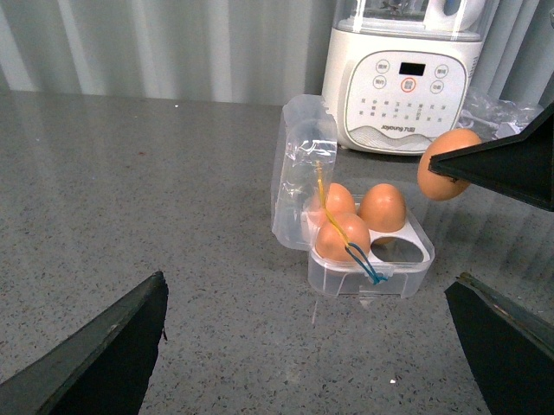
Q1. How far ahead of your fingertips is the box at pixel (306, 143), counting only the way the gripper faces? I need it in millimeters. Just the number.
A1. 145

